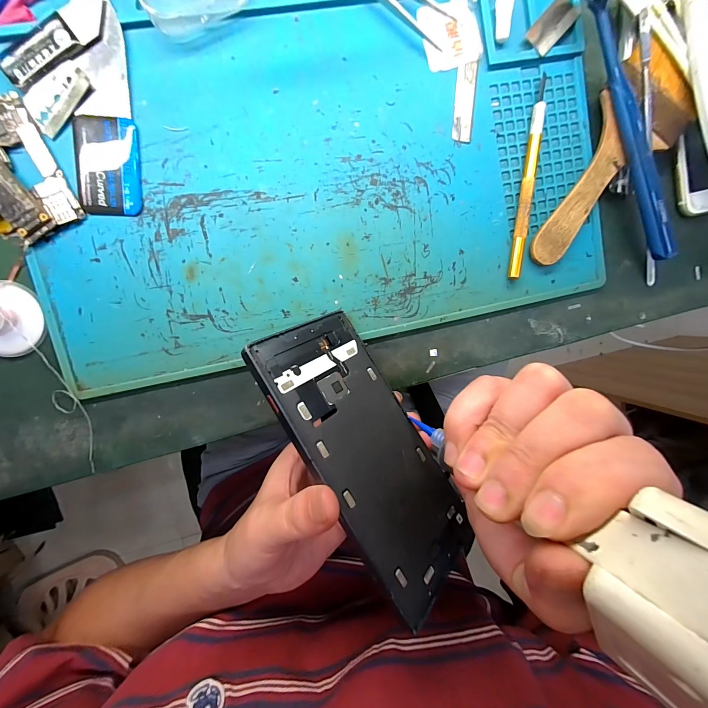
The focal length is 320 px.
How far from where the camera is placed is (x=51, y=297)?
19.8 centimetres

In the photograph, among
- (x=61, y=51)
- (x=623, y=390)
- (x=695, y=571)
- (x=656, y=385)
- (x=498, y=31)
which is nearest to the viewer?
(x=695, y=571)

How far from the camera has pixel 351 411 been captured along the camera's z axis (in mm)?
186

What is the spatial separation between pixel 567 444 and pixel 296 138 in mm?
223

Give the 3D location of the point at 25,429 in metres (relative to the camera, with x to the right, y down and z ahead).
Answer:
(-0.211, 0.049, 0.204)

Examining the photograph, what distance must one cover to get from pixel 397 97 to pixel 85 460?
31.4 cm

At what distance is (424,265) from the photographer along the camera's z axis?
0.732 feet

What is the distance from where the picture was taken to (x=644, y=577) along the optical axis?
7.9 cm

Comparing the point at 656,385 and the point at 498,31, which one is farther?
the point at 656,385

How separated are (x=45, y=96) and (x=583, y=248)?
0.36 meters

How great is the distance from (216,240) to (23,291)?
4.78 inches

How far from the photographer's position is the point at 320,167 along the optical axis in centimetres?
20.7

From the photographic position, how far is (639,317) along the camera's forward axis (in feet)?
0.81

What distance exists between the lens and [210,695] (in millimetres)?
182

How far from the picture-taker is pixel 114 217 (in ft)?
0.64

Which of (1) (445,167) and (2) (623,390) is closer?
(1) (445,167)

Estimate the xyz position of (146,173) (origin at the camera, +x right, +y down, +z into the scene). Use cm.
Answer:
(-12.8, -11.1, 19.6)

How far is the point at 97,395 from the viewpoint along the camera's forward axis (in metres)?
0.21

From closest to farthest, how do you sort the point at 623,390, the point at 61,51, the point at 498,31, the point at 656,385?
the point at 61,51
the point at 498,31
the point at 656,385
the point at 623,390

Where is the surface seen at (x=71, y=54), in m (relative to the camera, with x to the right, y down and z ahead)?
(-0.160, -0.170, 0.180)

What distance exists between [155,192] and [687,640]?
0.28m

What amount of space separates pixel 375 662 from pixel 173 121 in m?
0.36

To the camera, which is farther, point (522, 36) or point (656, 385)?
point (656, 385)
